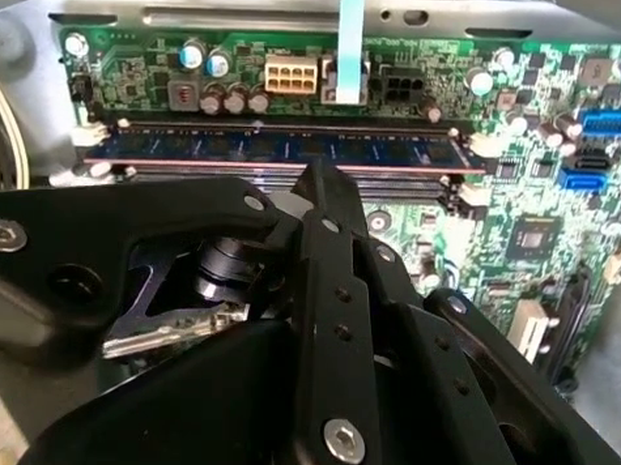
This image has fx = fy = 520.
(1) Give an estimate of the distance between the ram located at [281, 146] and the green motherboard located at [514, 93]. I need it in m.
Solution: 0.093 metres.
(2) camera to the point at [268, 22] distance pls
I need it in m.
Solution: 0.190 metres.
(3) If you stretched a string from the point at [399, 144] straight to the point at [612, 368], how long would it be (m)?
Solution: 0.172 metres.
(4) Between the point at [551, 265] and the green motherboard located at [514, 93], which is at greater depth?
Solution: The point at [551, 265].
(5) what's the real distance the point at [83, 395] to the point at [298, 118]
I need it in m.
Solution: 0.149 metres.
